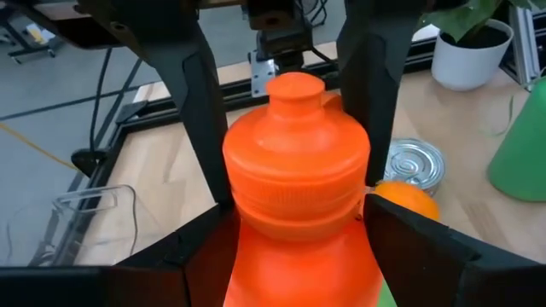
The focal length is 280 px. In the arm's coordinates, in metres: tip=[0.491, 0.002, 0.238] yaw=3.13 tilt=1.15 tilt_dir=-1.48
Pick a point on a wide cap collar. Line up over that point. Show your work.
Wide cap collar: at (297, 189)
Where the gripper would land: (300, 204)
Error right in the image ~ 0.003 m
Error up in the image ~ -0.019 m, ignoring height (the point only appears above the landing spot because of the viewpoint)
Image right, in the arm's axes = (cos(yaw), sin(yaw)) = (cos(3.13), sin(3.13)) = (-1.000, 0.012)
Image up, in the arm's axes = (-sin(yaw), cos(yaw)) = (-0.012, -1.000)
Move = error right * image right + error up * image up = 0.003 * (-1.000, 0.012) + (-0.019) * (-0.012, -1.000) = (-0.003, 0.019) m
Target = tip + move = (0.491, 0.002) + (-0.003, 0.019) = (0.488, 0.021) m
Length of the move = sqrt((-0.003)**2 + 0.019**2) = 0.019 m
Lined up to begin with (within 0.02 m)? 0.019 < 0.02, so yes
